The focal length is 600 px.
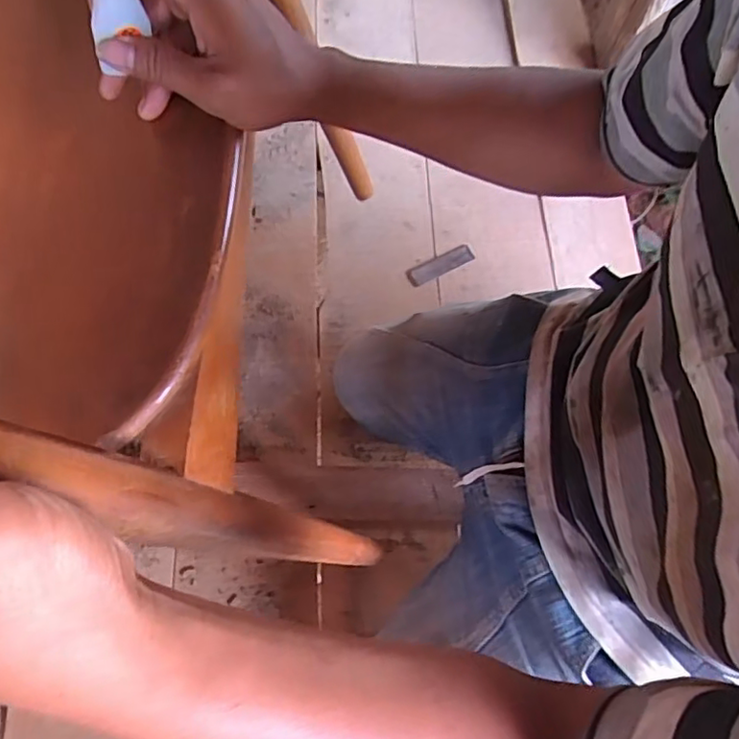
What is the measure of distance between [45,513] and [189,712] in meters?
0.086

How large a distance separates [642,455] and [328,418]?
1.858ft

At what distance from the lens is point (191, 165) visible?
38.2cm

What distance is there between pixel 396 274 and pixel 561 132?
1.888 ft

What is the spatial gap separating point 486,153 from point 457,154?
0.021 meters

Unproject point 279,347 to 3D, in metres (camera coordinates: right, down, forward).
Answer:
(-0.141, -0.034, 0.943)

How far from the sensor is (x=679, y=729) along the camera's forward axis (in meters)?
0.246

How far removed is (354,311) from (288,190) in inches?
10.02

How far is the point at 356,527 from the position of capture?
828 millimetres

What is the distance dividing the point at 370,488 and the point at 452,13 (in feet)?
3.419

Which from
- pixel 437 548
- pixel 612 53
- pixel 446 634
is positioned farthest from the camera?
pixel 612 53

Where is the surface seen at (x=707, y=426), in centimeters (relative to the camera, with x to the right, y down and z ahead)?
(16.9, 2.9, 30.0)

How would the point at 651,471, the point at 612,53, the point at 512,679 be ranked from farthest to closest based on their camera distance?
the point at 612,53
the point at 651,471
the point at 512,679

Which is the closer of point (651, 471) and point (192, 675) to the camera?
point (192, 675)

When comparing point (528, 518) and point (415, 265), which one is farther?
point (415, 265)

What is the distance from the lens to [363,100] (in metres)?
0.396

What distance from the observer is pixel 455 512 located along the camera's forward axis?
81.8cm

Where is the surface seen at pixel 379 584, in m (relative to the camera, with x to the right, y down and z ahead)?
(0.014, 0.295, 0.821)

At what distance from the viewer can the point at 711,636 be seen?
0.289m

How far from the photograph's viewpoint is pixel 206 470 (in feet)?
1.060

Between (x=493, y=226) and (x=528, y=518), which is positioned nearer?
(x=528, y=518)

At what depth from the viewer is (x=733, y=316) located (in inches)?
10.58

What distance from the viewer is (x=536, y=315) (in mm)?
608
